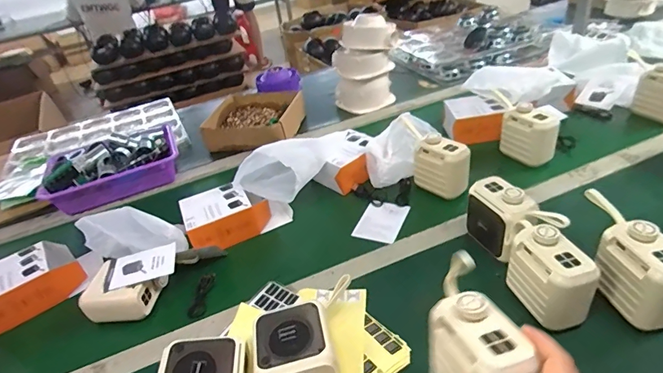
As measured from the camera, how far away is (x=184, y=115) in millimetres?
1203

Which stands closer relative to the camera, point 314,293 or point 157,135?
point 314,293

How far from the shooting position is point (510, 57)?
119.3 cm

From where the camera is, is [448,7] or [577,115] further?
[448,7]

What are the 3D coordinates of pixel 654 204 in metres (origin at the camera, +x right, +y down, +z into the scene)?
(0.486, 0.028, 0.638)

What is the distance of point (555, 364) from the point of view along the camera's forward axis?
0.951ft

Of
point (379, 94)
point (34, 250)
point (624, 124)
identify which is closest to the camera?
point (34, 250)

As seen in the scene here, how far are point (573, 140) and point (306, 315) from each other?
63.4cm

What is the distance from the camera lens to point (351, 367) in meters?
0.461

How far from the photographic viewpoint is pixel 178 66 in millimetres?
2472

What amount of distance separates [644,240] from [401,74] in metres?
0.954

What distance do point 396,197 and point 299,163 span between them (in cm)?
18.2

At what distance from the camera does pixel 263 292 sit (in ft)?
1.859

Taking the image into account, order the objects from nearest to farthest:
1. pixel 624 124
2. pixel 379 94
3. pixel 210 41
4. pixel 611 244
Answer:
pixel 611 244, pixel 624 124, pixel 379 94, pixel 210 41

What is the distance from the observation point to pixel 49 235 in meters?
0.808

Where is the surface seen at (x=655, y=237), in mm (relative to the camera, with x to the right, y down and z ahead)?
(348, 54, 455)

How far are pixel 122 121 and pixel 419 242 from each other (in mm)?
996

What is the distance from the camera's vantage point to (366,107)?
1044mm

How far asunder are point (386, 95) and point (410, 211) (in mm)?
458

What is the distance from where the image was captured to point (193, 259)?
0.644m

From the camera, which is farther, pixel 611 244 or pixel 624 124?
pixel 624 124

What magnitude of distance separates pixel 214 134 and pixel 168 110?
0.386 meters

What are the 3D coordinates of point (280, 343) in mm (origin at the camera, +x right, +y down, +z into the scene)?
(-56, 171, 443)
